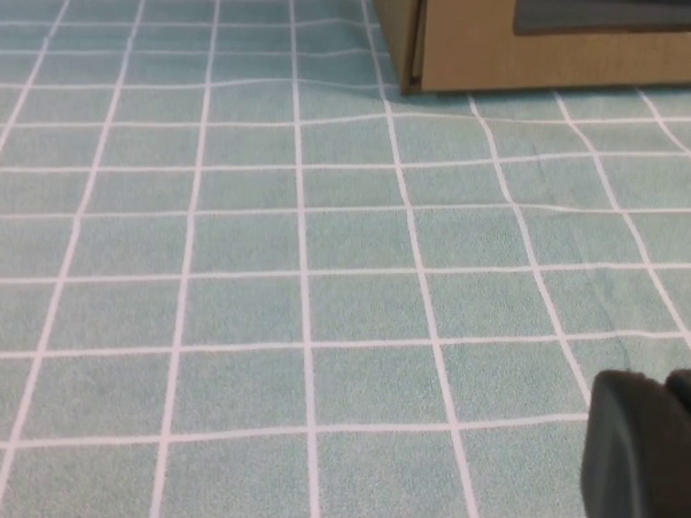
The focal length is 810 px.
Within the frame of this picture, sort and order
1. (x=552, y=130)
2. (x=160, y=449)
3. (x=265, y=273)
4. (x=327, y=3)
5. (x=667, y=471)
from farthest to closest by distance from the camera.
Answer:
(x=327, y=3) > (x=552, y=130) > (x=265, y=273) > (x=160, y=449) > (x=667, y=471)

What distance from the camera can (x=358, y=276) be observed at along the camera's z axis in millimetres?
325

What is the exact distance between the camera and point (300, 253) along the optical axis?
33.4 centimetres

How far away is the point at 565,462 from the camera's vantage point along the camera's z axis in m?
0.262

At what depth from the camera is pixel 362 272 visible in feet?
1.072

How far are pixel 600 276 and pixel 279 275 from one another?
130 mm

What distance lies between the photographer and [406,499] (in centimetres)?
24.9

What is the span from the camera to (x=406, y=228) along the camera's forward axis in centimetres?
34.9

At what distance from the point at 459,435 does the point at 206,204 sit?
0.157m

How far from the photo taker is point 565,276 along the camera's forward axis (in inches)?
12.98

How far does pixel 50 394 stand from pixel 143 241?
0.272 ft

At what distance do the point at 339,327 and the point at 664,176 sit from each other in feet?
0.607

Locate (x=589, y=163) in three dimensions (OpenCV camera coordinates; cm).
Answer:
(11.7, -4.6, 39.1)

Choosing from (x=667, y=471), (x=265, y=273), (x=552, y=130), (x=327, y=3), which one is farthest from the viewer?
(x=327, y=3)

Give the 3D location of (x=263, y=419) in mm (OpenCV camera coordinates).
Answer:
(-27, 54, 270)

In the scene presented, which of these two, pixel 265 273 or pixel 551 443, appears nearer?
pixel 551 443

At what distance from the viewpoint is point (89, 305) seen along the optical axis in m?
0.307

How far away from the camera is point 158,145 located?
392 mm

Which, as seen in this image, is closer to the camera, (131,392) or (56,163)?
(131,392)

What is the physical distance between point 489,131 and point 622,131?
6.8cm

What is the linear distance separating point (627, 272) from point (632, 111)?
0.132 m

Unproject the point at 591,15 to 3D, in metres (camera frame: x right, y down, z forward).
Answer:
(0.124, -0.123, 0.414)

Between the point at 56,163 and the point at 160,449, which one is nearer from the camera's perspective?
the point at 160,449
